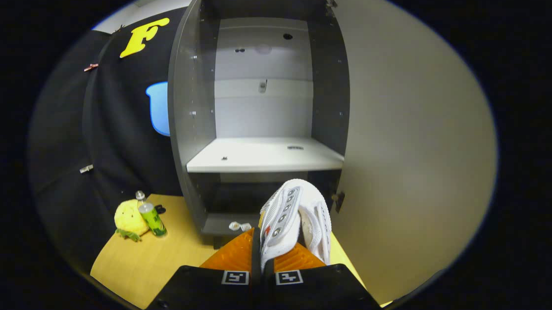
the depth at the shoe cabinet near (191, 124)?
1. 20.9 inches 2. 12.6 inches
2

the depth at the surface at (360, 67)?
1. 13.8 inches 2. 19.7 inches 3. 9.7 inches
3

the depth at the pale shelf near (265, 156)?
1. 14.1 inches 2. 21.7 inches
1

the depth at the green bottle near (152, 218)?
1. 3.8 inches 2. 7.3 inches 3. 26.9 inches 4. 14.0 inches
4

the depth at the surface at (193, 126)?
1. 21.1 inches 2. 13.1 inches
2

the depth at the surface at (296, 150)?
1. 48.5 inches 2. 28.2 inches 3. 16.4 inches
3

